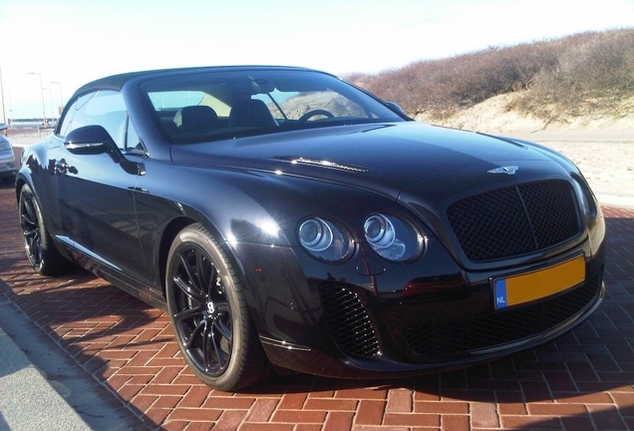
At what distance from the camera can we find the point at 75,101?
531 cm

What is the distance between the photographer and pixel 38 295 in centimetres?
511

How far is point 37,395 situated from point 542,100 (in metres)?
18.7

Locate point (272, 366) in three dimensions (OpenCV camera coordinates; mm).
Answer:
(-192, 654, 3002)

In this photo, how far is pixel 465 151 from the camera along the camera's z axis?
321 centimetres

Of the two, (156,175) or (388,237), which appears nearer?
(388,237)

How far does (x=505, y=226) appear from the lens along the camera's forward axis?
2.82 meters

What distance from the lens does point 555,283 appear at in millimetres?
2850

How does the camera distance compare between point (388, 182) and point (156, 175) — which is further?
point (156, 175)

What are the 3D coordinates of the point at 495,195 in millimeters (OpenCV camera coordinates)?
(739, -84, 2863)

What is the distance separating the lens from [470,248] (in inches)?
106

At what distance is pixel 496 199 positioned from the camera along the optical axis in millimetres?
2854

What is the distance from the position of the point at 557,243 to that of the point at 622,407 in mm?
699

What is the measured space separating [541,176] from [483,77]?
20.4 m

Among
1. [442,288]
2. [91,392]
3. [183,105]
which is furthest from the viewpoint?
[183,105]

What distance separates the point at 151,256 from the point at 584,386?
7.07ft

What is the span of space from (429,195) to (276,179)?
65 cm

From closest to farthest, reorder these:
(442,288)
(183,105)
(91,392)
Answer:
(442,288)
(91,392)
(183,105)

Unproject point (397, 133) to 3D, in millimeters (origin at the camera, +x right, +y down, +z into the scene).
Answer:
(424, -435, 3664)

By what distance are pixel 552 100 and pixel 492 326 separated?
18.0 meters

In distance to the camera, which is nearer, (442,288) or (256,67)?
(442,288)

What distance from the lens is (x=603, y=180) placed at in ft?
31.2

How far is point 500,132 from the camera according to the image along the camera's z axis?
2006cm
